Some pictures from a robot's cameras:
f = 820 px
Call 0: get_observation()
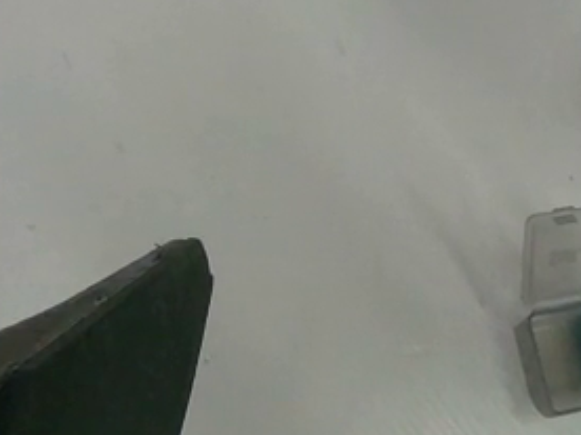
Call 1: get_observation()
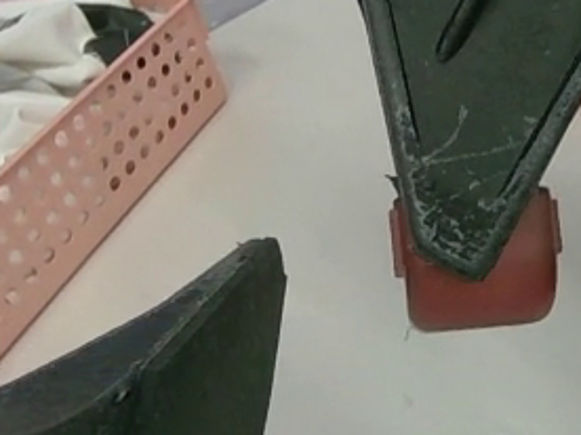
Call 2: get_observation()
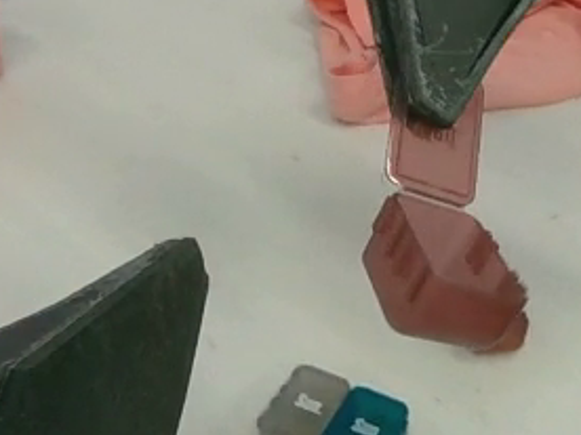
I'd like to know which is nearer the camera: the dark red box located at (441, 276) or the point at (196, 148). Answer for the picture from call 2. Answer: The dark red box located at (441, 276) is closest.
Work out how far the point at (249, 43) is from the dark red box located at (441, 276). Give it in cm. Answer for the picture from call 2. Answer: I'd say 51 cm.
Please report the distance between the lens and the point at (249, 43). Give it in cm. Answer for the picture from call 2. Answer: Approximately 66 cm.
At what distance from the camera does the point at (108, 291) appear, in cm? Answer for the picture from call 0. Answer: About 12 cm.
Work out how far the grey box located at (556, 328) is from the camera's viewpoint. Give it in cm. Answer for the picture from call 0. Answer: Estimated at 30 cm.
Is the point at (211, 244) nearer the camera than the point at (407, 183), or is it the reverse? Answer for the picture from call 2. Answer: That's the point at (407, 183).
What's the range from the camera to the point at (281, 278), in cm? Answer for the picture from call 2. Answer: Roughly 46 cm.
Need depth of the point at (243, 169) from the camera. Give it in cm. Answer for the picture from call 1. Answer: Its depth is about 53 cm.
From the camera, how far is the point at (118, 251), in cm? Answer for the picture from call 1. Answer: Close to 51 cm.
